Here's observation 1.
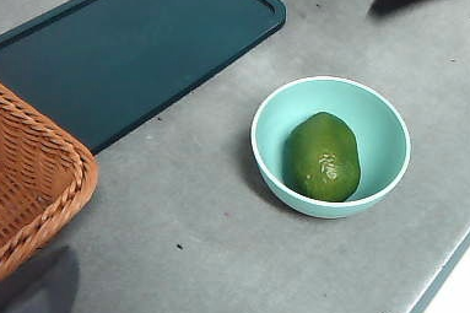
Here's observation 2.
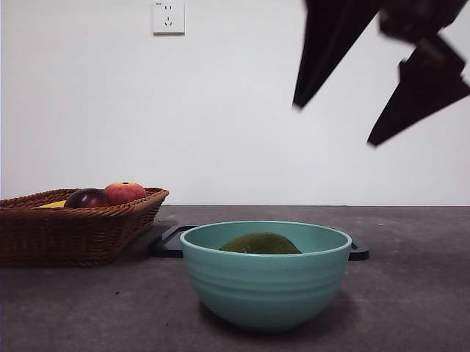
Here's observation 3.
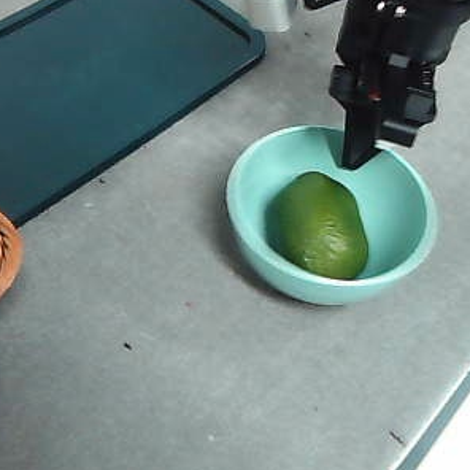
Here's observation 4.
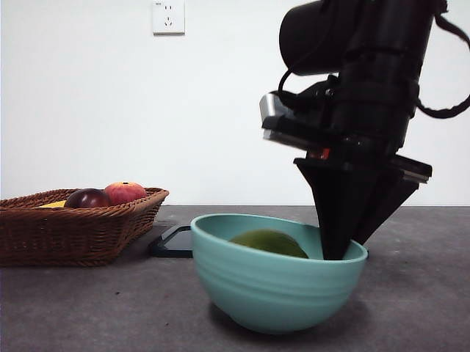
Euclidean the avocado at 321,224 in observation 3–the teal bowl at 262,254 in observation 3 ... 0.041 metres
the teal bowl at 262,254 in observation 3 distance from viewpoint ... 0.408 metres
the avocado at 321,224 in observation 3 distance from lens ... 0.423 metres
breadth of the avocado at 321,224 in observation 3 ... 0.051 metres
